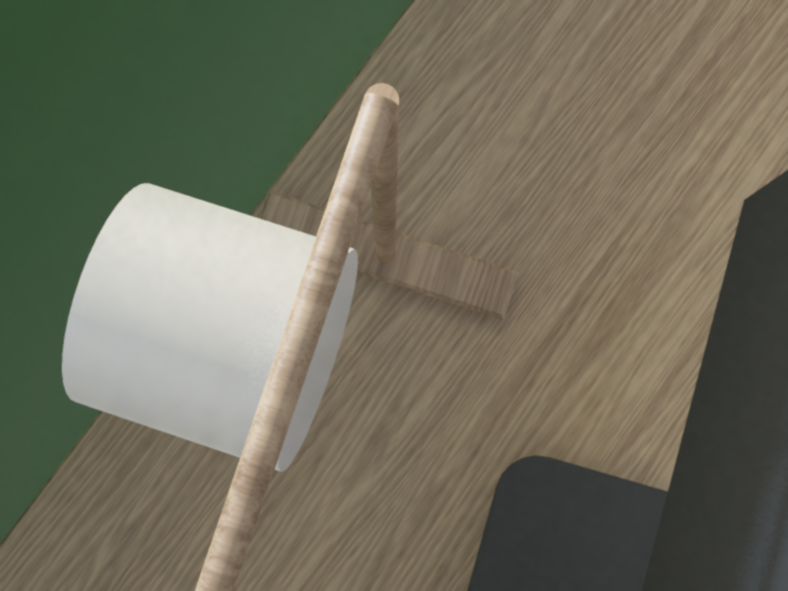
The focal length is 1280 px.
The spot at pixel column 5, row 222 sits 88.8 centimeters from the camera.
Measured from the camera, the spot at pixel column 246, row 349 is 44.7 centimeters away.
The camera sees the mug at column 194, row 319 at a depth of 45.0 centimeters.
The depth of the spot at pixel column 775, row 480 is 49.9 centimeters.
The depth of the spot at pixel column 471, row 563 is 76.3 centimeters.
In this image, the depth of the spot at pixel column 524, row 207 is roughly 78.9 centimeters.
In camera coordinates, the spot at pixel column 665, row 516 has a depth of 66.8 centimeters.
